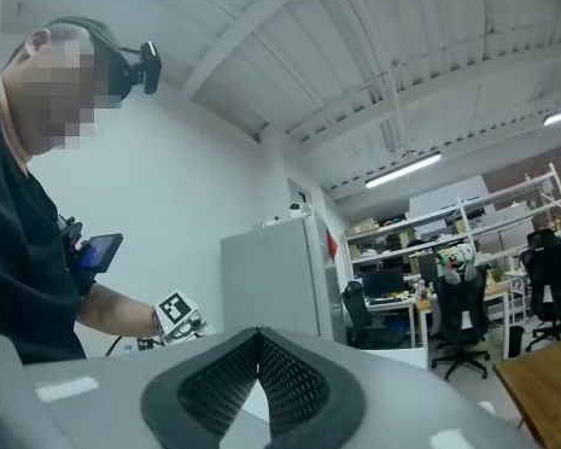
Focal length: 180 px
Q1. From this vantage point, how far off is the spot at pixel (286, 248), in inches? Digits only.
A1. 32.5

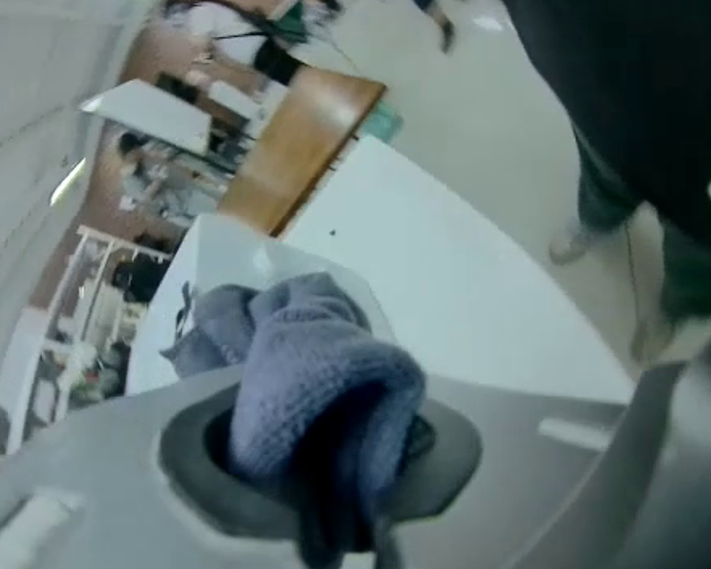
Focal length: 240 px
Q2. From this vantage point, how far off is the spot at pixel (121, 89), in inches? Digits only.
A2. 36.0

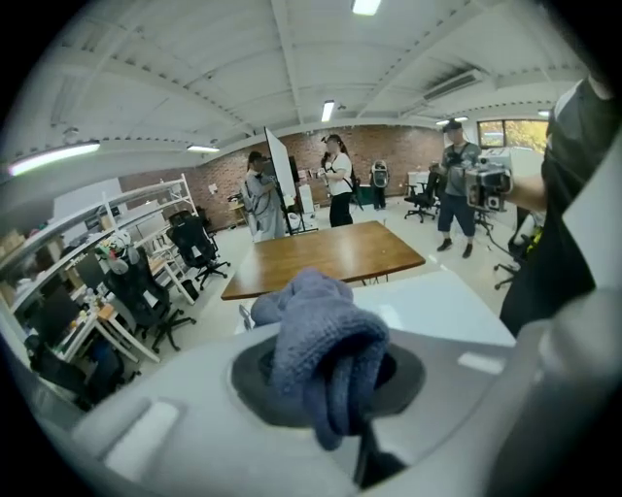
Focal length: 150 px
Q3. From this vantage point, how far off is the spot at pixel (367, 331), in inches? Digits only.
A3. 2.3

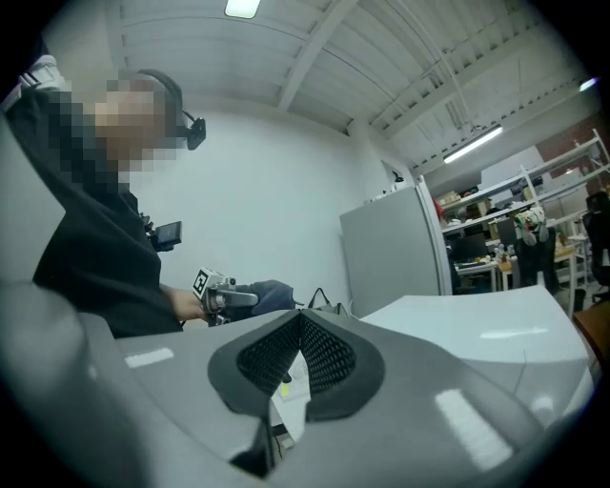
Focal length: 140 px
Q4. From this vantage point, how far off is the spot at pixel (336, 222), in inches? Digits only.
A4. 43.5

